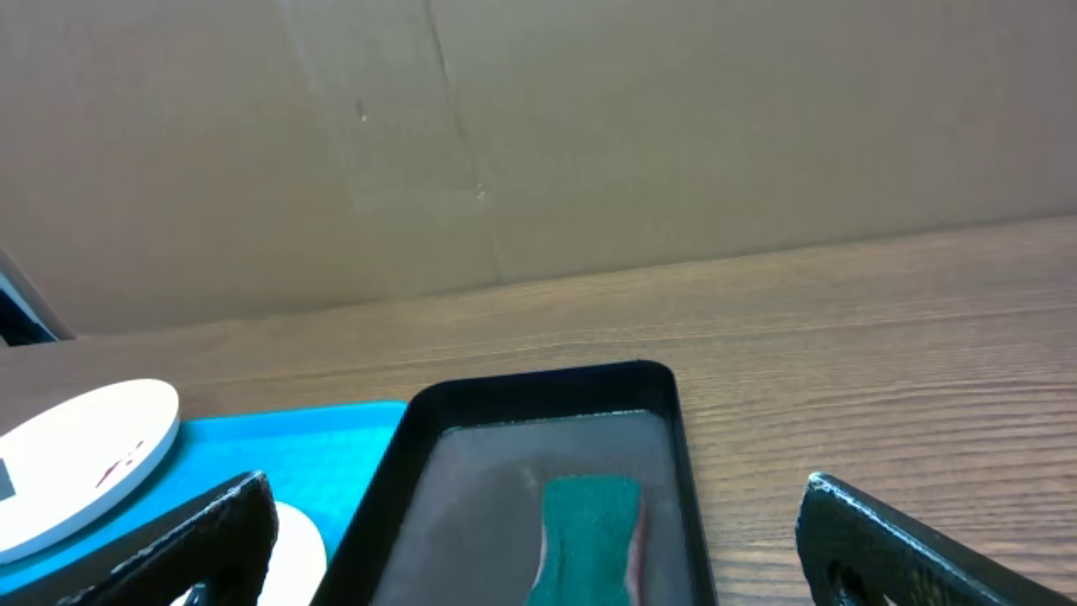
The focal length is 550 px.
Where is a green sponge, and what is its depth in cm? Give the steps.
Pixel: (593, 505)
Edges: (544, 541), (641, 541)
Size in pixels = 641 − 544 = 97 px
True size ≈ 4.9 cm
Depth = focal length × true size ÷ size in pixels = 550 × 4.9 ÷ 97 = 27.8 cm
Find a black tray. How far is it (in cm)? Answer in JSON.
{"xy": [498, 431], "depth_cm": 40.3}
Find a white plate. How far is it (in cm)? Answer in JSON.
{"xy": [88, 448], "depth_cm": 47.4}
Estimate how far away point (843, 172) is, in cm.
53.9
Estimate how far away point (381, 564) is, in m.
0.31
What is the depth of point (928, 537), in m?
0.07
